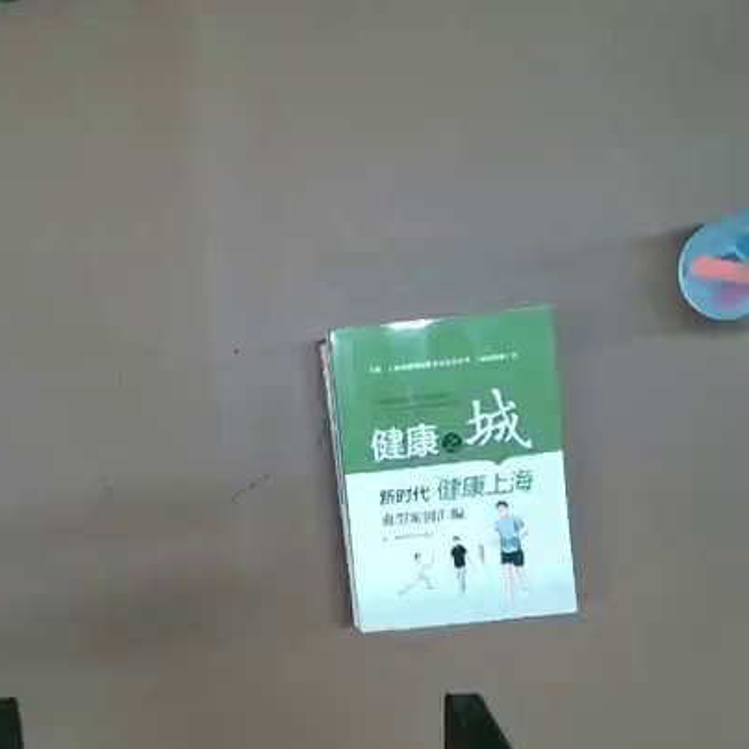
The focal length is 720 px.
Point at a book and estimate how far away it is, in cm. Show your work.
Position in the image: (444, 406)
Edges: (435, 320), (465, 622)
Apparent span = √((465 - 435)² + (622 - 320)²) = 303 px
Actual span ≈ 23.8 cm
Distance = focal length × actual span / apparent span = 720 × 23.8 / 303 = 56.6 cm
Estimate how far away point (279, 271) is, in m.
0.591
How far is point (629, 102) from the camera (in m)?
0.586
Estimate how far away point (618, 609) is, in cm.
60.8
